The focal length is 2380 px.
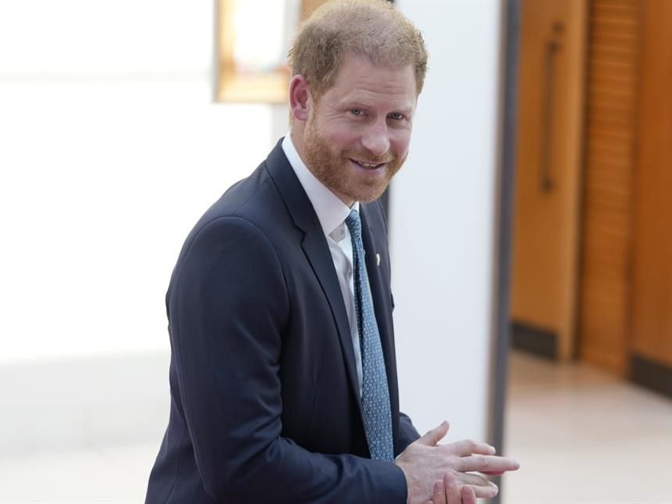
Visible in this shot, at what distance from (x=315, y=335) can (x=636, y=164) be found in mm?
7977

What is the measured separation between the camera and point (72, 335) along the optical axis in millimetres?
5665

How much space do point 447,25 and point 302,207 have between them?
2891 mm

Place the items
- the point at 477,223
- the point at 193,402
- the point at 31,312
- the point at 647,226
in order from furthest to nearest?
the point at 647,226
the point at 477,223
the point at 31,312
the point at 193,402

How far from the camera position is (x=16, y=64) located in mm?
5309

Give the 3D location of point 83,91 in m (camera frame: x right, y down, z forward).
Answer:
(-0.58, -0.37, 5.50)

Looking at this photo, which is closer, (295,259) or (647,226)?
(295,259)

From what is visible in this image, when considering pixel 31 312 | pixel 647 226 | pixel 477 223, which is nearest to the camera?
pixel 31 312

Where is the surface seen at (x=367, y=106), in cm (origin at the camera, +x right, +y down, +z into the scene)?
(4, -20, 332)

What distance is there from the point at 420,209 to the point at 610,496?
255 cm

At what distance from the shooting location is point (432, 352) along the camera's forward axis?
6.62 meters

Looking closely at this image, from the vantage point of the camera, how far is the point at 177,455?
361cm

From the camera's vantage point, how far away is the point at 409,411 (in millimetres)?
6562

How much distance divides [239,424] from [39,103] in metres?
2.33

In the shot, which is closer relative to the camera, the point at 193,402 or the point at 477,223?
the point at 193,402

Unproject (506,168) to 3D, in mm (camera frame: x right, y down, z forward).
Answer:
(471, -230, 6586)

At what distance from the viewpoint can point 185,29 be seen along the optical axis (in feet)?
18.6

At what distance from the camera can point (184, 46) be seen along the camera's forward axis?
570 centimetres

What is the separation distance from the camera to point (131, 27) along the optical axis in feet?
18.2

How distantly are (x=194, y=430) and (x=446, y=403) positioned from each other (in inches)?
138

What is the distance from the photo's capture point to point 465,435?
6812 millimetres

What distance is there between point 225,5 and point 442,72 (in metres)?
0.80

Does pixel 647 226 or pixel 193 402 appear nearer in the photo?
pixel 193 402
